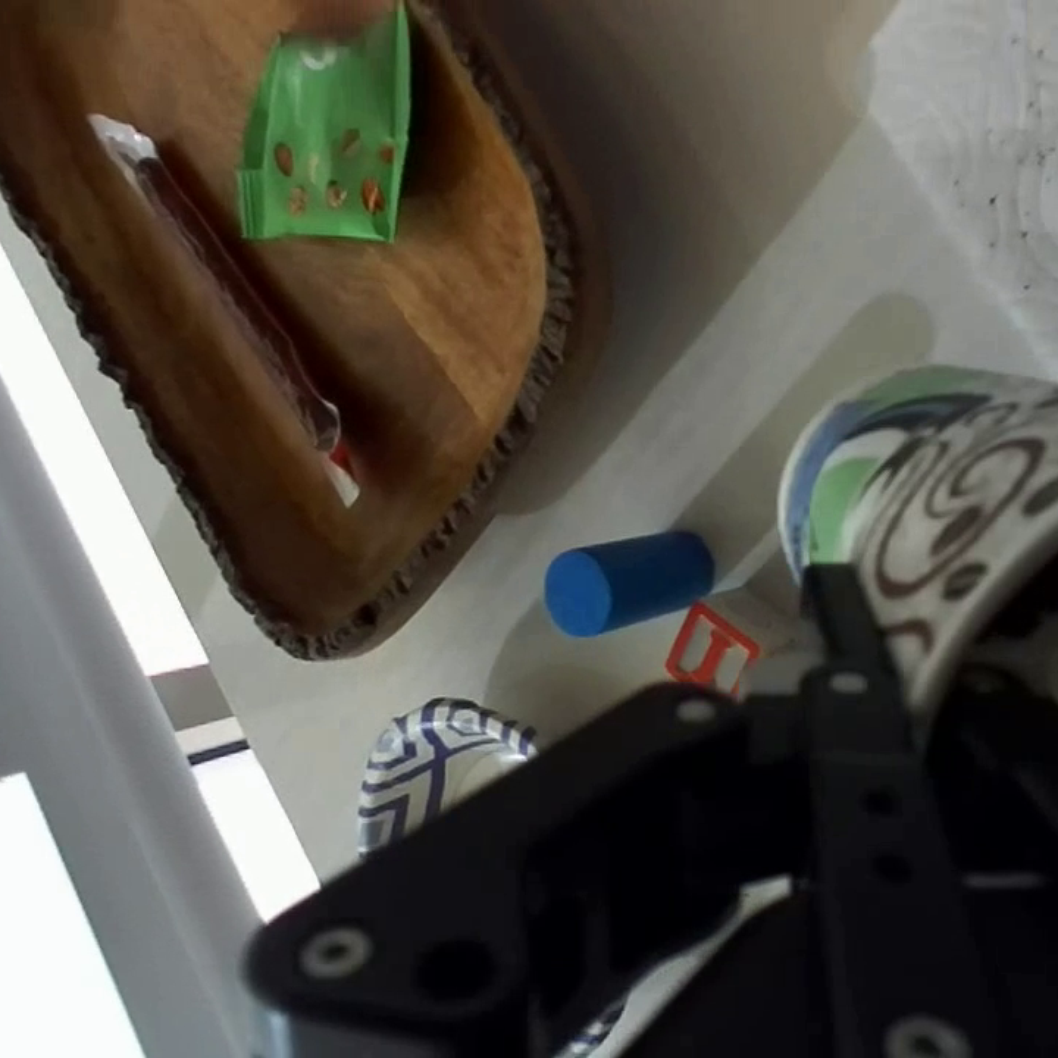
From this photo, how wide is the blue cylinder?
Answer: 2.8 centimetres
How far is the blue cylinder from where the picture was taken?
Answer: 35.2 centimetres
Order the red-and-white block and the patterned paper cup by distance to the camera: which is closest?
Answer: the patterned paper cup
